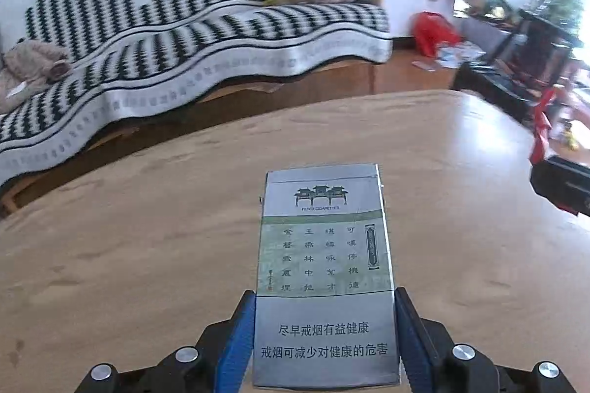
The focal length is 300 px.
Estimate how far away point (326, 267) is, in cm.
12.9
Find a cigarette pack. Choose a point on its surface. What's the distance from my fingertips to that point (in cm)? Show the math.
Where the fingertips would meet: at (321, 301), depth ≈ 13.1 cm
Cigarette pack: at (325, 275), depth ≈ 12.7 cm
Ahead = object depth − fingertip depth = 12.7 − 13.1 = -0.4 cm
Right of the fingertips ≈ 0.2 cm
Down from the fingertips ≈ -1.2 cm
Total distance = √(ahead² + right² + down²) = √((-0.4)² + 0.2² + (-1.2)²) = 1.3 cm
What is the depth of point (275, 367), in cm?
11.0
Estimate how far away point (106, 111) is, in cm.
70.0
